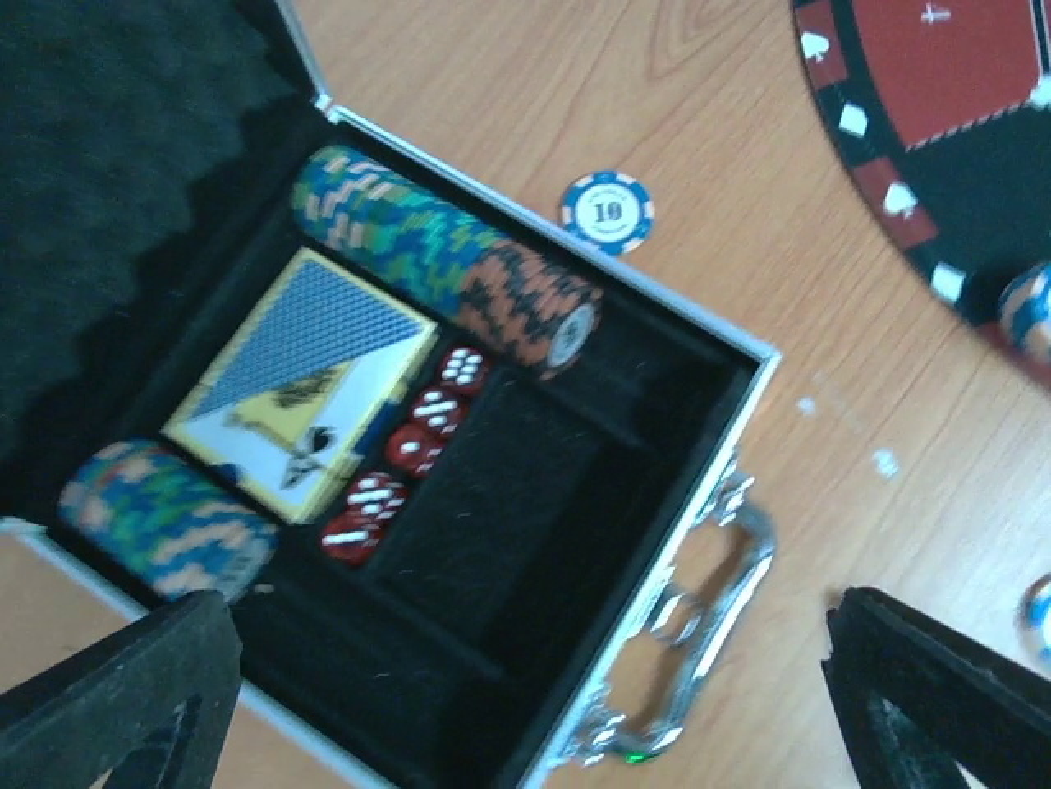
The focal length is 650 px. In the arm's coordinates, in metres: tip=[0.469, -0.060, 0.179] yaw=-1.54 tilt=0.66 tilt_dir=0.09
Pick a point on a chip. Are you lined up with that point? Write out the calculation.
Chip: at (608, 209)
Spot straight below the gripper: (548, 579)
Gap right in the image: about 0.028 m
Gap up in the image: about 0.156 m
Image right, in the arm's axes = (cos(yaw), sin(yaw)) = (cos(-1.54), sin(-1.54)) = (0.031, -1.000)
Image up, in the arm's axes = (-sin(yaw), cos(yaw)) = (1.000, 0.031)
Move = gap right * image right + gap up * image up = 0.028 * (0.031, -1.000) + 0.156 * (1.000, 0.031) = (0.157, -0.023) m
New position = tip + move = (0.469, -0.060) + (0.157, -0.023) = (0.626, -0.083) m
Length of the move = sqrt(0.157^2 + (-0.023)^2) = 0.159 m
Lined up (within 0.02 m)? 0.159 >= 0.02, so no
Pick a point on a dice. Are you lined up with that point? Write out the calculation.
Dice: at (414, 447)
Spot straight below the gripper: (548, 579)
Gap right in the image: about -0.050 m
Gap up in the image: about 0.050 m
Image right, in the arm's axes = (cos(yaw), sin(yaw)) = (cos(-1.54), sin(-1.54)) = (0.031, -1.000)
Image up, in the arm's axes = (-sin(yaw), cos(yaw)) = (1.000, 0.031)
Move = gap right * image right + gap up * image up = -0.050 * (0.031, -1.000) + 0.050 * (1.000, 0.031) = (0.048, 0.052) m
New position = tip + move = (0.469, -0.060) + (0.048, 0.052) = (0.517, -0.008) m
Length of the move = sqrt(0.048^2 + 0.052^2) = 0.071 m
Lined up (within 0.02 m)? 0.071 >= 0.02, so no
